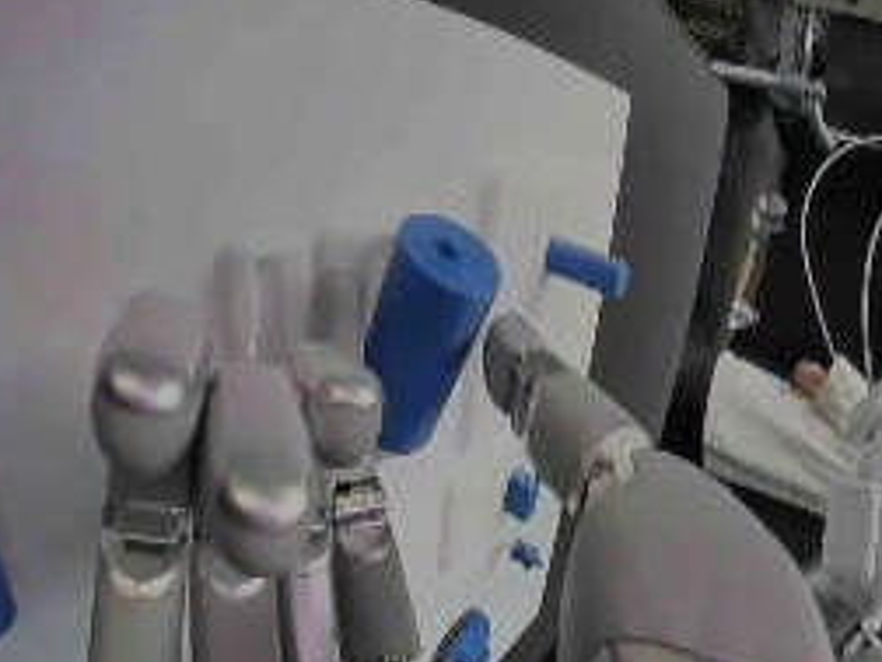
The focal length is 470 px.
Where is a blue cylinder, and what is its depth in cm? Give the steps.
Location: (428, 327)
Edges: (374, 323), (471, 350)
Size in pixels = sqrt((471 - 374)**2 + (350 - 323)**2) = 101 px
True size ~ 3.0 cm
Distance = focal length * true size / size in pixels = 470 * 3.0 / 101 = 14.0 cm
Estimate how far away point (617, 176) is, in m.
0.28
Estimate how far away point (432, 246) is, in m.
0.13
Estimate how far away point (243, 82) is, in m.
0.10
